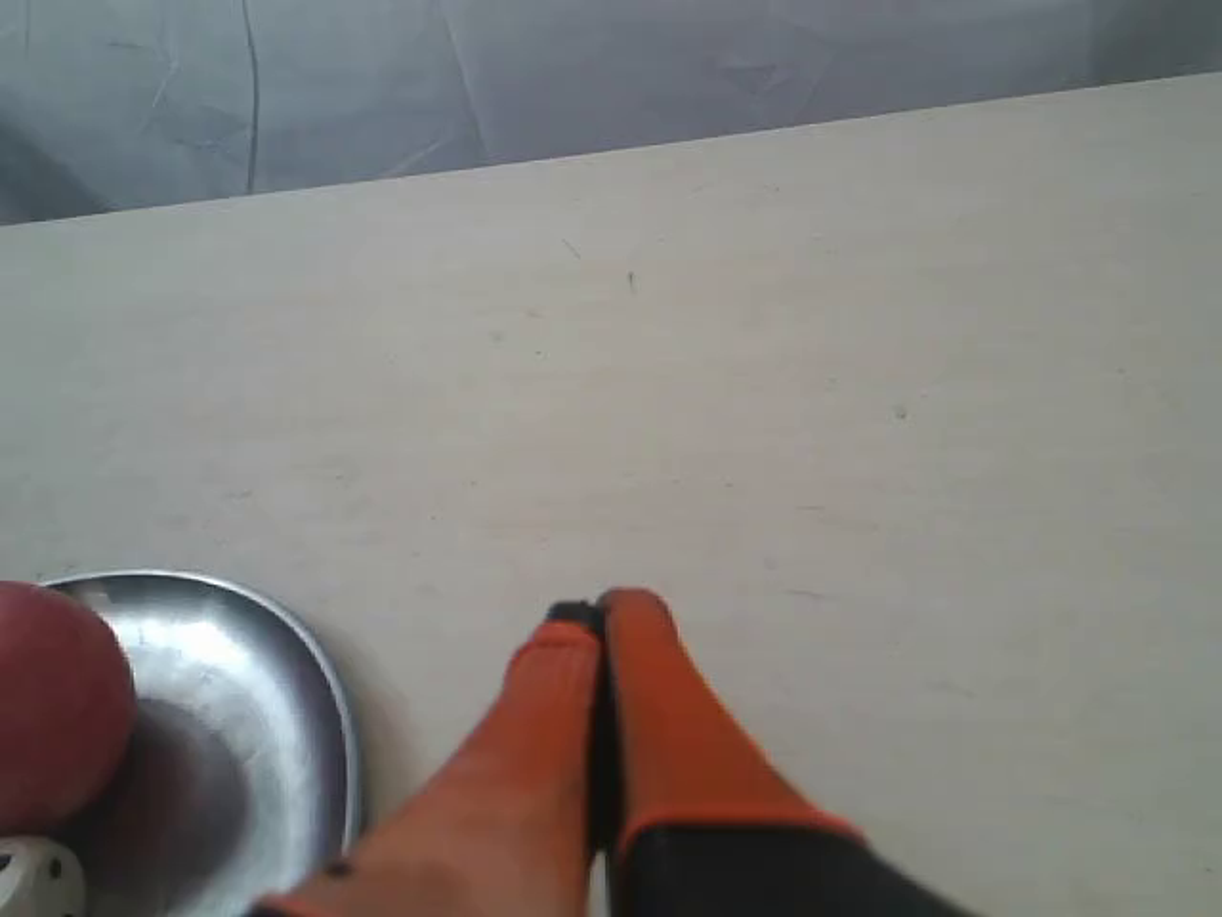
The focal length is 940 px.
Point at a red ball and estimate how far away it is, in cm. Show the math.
Pixel: (48, 698)
Opposite edges: (67, 598), (67, 814)
Size in pixels = 814 - 598 = 216 px
Physical size ≈ 6.8 cm
Distance = focal length · physical size / size in pixels = 940 · 6.8 / 216 = 29.6 cm
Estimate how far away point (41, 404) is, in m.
0.528
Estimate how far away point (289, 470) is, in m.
0.442
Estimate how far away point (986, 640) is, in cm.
30.5
